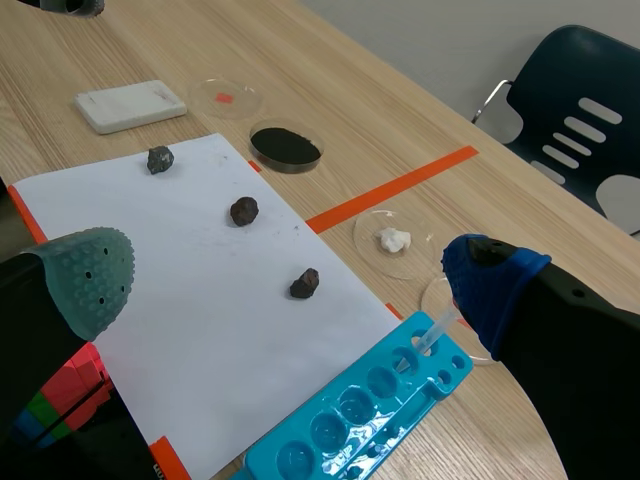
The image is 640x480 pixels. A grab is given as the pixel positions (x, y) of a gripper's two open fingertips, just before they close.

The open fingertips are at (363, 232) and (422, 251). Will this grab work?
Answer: Yes

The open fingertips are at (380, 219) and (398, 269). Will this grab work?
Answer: Yes

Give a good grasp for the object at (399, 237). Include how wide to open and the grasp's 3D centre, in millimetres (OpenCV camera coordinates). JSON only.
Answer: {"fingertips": [[370, 229], [415, 256]], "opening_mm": 54, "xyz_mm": [69, 5, 410]}

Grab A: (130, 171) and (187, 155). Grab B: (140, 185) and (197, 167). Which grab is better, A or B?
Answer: A

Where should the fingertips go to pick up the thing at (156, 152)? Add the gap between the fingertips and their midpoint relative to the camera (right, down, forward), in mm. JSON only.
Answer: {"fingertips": [[127, 156], [192, 171]], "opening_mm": 65, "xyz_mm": [-170, -75, 397]}

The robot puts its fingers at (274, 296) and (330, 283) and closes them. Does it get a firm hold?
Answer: Yes

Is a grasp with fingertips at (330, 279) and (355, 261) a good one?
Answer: No

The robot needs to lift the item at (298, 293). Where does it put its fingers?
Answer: [[291, 273], [318, 305]]

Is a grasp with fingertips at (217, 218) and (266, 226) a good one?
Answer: No

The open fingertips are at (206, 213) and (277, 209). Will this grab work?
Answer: Yes

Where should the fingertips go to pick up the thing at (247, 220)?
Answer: [[218, 212], [267, 219]]

